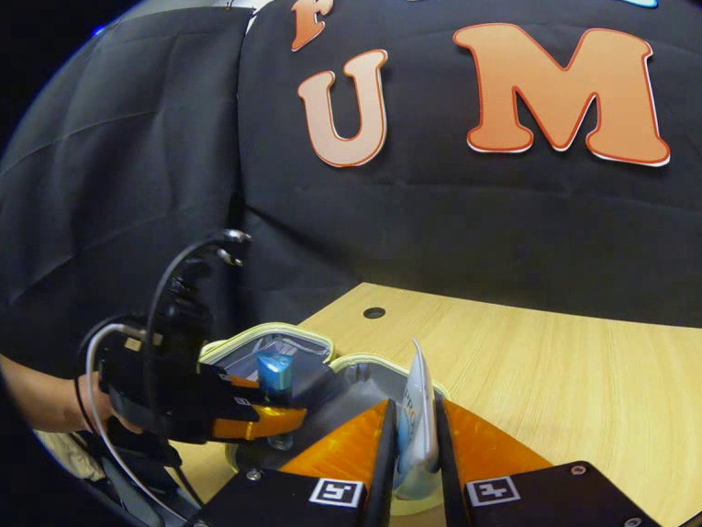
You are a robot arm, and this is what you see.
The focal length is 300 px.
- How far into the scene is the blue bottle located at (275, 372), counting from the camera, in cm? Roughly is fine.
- 27 cm or so.
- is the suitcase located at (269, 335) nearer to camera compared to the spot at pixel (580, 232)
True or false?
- False.
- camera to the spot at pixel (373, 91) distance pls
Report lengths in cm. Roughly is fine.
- That's 51 cm.
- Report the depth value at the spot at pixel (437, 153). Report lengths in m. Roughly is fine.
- Roughly 0.50 m from the viewpoint.
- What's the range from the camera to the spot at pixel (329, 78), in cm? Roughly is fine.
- 57 cm or so.
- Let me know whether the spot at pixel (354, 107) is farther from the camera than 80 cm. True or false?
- False.
